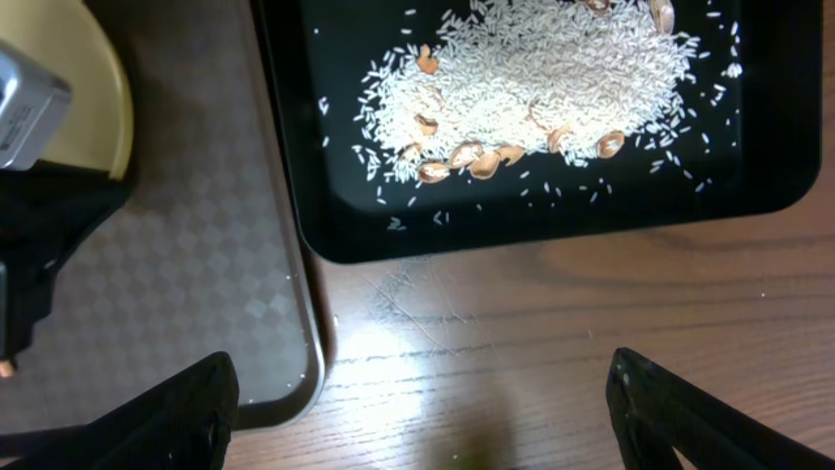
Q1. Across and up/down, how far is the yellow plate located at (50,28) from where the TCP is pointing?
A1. 8.9 inches to the left / 3.1 inches up.

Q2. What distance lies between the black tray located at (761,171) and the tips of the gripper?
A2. 10.5 inches.

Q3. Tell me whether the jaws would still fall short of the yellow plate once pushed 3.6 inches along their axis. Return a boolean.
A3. True

